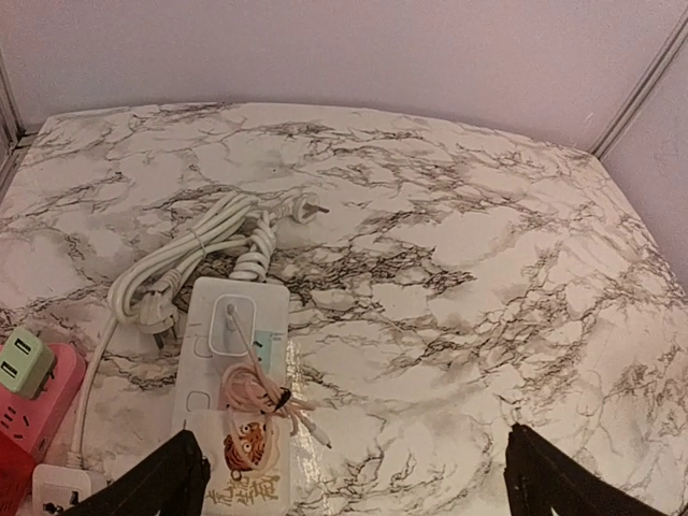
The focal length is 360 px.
Find which of the point at (589, 68) and the loose plug at pixel (306, 208) lies farther from the camera.
(A) the point at (589, 68)
(B) the loose plug at pixel (306, 208)
=> (A) the point at (589, 68)
How far away does the white plug at pixel (231, 324) sit from the point where this was shot?
(A) 69.6 cm
(B) 38.6 cm
(C) 21.4 cm
=> (C) 21.4 cm
If I'm looking through this camera, how far away is the white strip at pixel (199, 367)?
(A) 13.0 cm
(B) 23.5 cm
=> (B) 23.5 cm
Is the point at (364, 458) less than 13 cm out from the lens?
(A) Yes
(B) No
=> (B) No
What's the depth to the table at pixel (462, 270)?
(A) 75.7 cm
(B) 147.1 cm
(C) 39.0 cm
(D) 20.1 cm
=> (C) 39.0 cm
